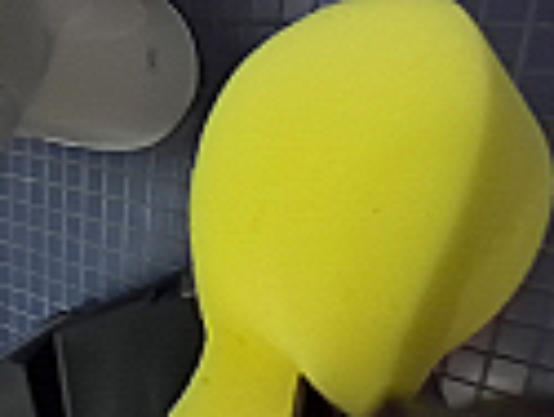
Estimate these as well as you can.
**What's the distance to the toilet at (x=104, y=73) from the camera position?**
41.4 cm

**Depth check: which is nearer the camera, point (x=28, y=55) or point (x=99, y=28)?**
point (x=28, y=55)

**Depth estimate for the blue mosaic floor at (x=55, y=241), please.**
77.4 cm

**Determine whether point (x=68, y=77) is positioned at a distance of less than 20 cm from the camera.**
no

